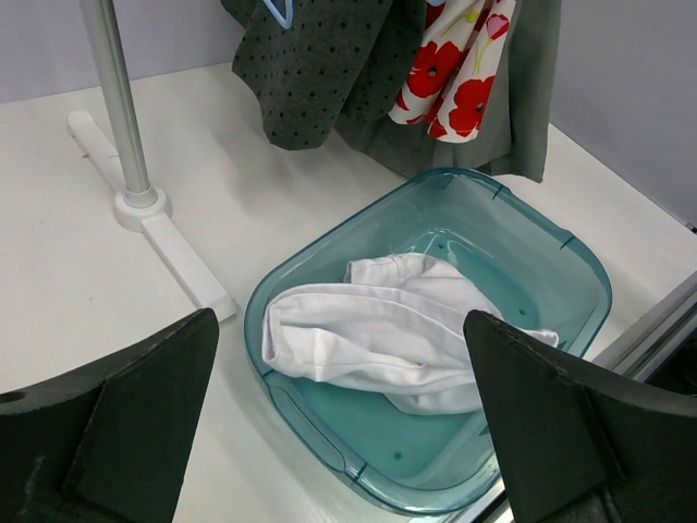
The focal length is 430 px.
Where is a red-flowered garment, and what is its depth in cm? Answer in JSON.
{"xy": [447, 89], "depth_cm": 44.8}
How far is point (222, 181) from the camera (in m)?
0.555
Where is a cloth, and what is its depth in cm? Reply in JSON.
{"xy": [381, 331], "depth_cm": 36.2}
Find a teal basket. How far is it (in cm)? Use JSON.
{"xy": [417, 465], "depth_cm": 38.8}
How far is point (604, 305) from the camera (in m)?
0.429
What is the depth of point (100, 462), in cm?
7.8
